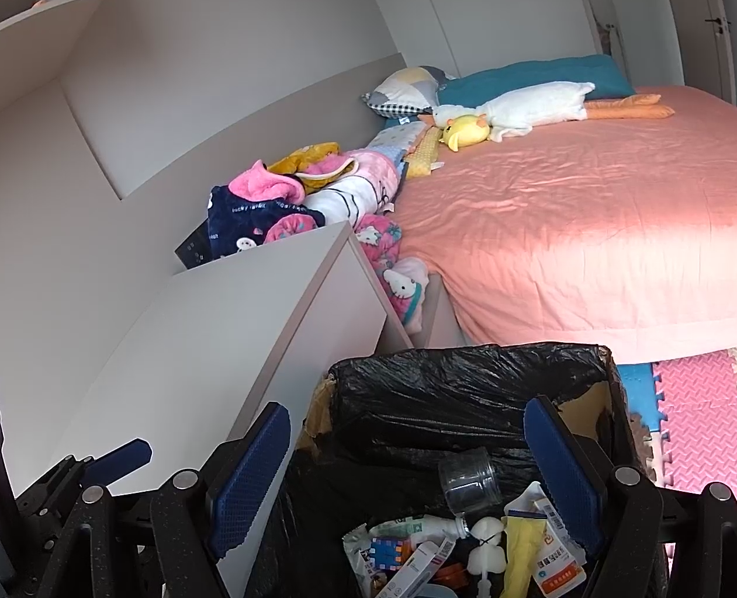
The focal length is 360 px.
Prompt: Find the yellow packet. Give the pixel, then the depth in metres. Answer none if you can't see it.
Response: (514, 572), 0.285 meters

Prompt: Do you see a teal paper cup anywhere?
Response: No

Prompt: What's the distance from my viewpoint to point (621, 508) in metres? Digits only.
Response: 0.056

Prompt: What's the distance to point (155, 418) from the camera position in metres? Digits only.
Response: 0.353

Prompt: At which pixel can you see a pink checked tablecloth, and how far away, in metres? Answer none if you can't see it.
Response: none

Prompt: Does this frame include the trash bin?
Response: Yes

